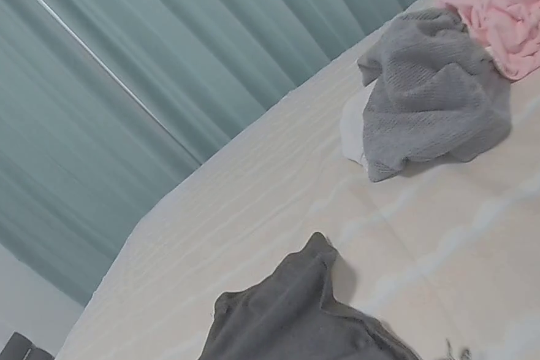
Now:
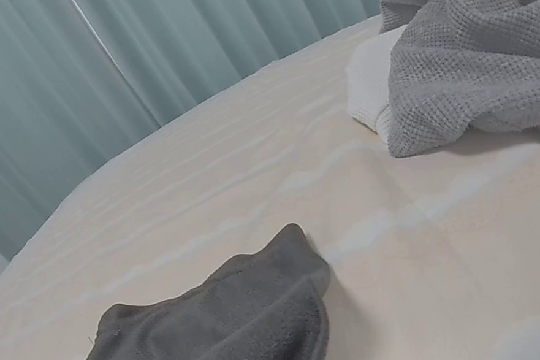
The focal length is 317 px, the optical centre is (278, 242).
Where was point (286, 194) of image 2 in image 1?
[312, 215]
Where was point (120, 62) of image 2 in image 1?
[154, 112]
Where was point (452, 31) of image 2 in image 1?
[391, 103]
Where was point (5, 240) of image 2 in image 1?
[72, 285]
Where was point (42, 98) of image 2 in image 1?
[89, 153]
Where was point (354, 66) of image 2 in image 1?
[344, 121]
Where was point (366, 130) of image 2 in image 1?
[356, 165]
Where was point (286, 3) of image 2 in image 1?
[290, 34]
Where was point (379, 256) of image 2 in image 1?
[360, 241]
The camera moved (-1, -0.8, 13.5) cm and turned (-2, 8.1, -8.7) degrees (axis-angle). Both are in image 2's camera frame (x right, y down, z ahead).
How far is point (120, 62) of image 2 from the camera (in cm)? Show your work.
Match in image 1: (154, 112)
Lens distortion: too large to triangulate
Depth by eye ≈ 114.6 cm
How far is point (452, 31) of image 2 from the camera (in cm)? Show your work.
Match in image 1: (391, 103)
Lens distortion: too large to triangulate
Depth by eye ≈ 13.8 cm
